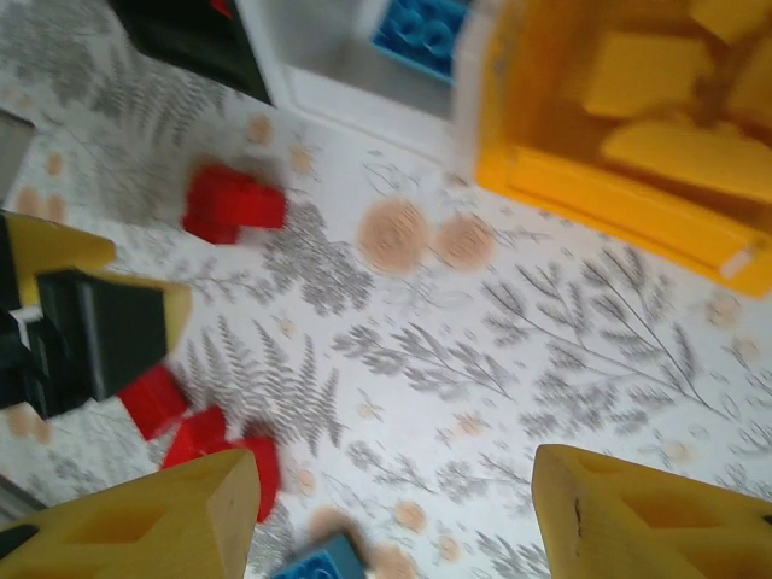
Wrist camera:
Prompt: The gripper is over the blue lego near (416, 33) and must go to the red lego near (153, 401). Which way across the image should it move, left or right?
Response: Left

Prompt: If this photo were printed mirror-reversed across a two-page spread, which page would the red lego near (153, 401) be on, left or right?
Response: Right

